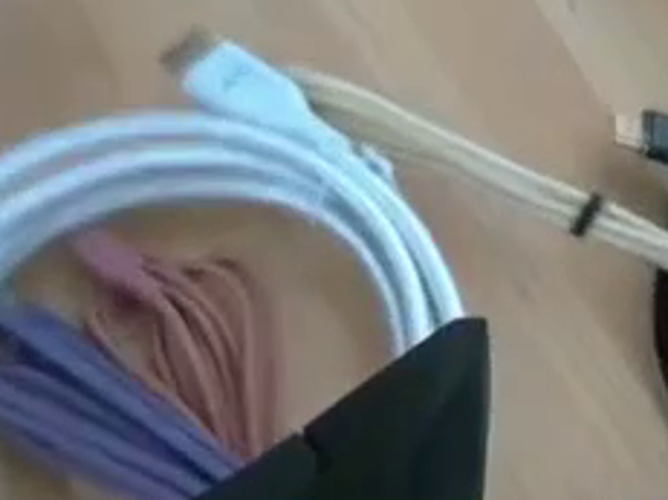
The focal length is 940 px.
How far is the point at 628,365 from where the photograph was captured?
25.5cm

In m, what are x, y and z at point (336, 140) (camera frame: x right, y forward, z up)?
(0.002, 0.241, 0.028)

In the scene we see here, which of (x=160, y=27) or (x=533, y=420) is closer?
(x=533, y=420)

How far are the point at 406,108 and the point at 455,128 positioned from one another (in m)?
0.02

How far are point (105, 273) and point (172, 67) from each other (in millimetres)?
67

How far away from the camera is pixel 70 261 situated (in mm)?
246

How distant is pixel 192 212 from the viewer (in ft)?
0.84

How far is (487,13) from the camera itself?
1.009 feet

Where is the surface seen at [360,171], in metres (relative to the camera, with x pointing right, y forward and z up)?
(0.007, 0.237, 0.020)

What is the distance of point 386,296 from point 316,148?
0.137ft

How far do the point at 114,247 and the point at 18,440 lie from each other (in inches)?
2.05

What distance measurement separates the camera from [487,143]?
0.928 ft

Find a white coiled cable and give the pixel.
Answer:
(96, 244)

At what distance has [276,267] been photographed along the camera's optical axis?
25.3cm

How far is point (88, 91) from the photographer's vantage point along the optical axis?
0.884 ft

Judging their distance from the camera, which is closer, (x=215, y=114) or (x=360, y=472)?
(x=360, y=472)

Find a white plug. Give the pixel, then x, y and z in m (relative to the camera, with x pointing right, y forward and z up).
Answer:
[247,88], at (-0.021, 0.249, 0.042)

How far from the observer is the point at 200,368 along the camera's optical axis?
23.1cm
